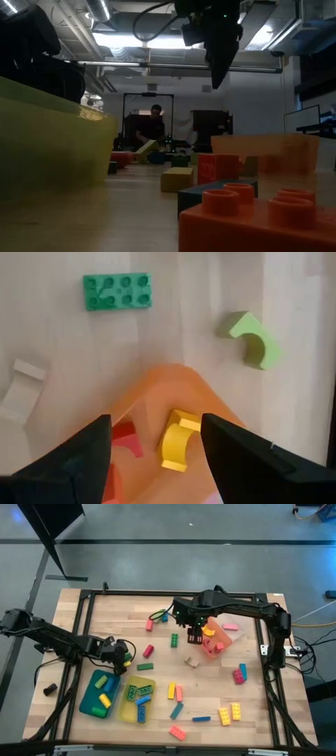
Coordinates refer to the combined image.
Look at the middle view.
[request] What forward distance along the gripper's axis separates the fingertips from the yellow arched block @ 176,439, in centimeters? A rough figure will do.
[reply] 15 cm.
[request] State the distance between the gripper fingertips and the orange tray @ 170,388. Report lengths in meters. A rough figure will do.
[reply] 0.18 m.
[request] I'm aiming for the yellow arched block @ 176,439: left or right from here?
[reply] Right.
